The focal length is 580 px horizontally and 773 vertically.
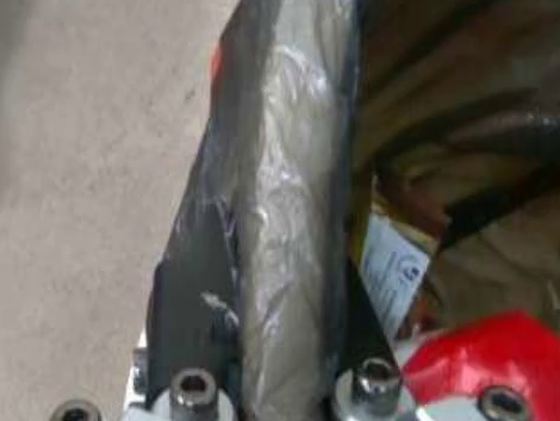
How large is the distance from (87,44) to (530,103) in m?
0.51

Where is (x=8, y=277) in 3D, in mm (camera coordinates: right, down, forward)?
(-253, 47, 513)

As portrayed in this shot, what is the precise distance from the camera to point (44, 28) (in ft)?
2.12

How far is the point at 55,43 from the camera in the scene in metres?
0.64

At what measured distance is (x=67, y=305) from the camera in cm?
50.6

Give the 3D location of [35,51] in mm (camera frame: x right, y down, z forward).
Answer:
(-276, -136, 630)

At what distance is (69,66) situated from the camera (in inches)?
24.59

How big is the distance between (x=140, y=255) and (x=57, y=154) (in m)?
0.13

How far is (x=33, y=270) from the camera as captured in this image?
20.42 inches

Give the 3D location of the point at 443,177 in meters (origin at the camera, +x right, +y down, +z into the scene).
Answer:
(0.068, -0.010, 0.265)

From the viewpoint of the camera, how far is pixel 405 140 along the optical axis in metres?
0.25

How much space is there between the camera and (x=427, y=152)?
0.26 metres

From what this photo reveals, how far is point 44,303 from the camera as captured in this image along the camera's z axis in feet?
1.66

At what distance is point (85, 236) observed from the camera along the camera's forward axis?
537mm
